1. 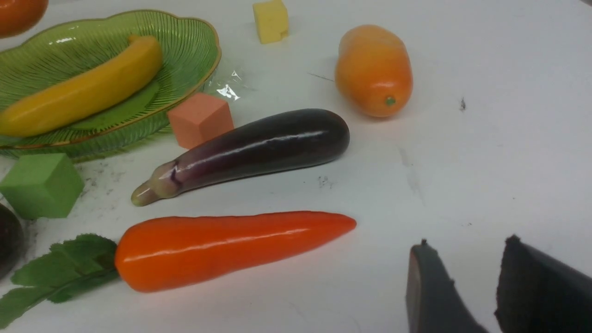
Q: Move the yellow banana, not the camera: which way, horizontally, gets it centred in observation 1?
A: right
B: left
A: A: right
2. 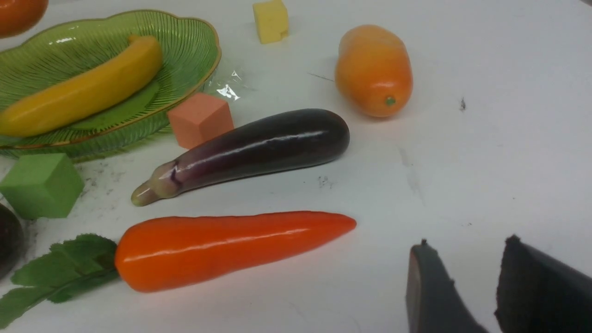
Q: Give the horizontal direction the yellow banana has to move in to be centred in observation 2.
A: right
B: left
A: A: right
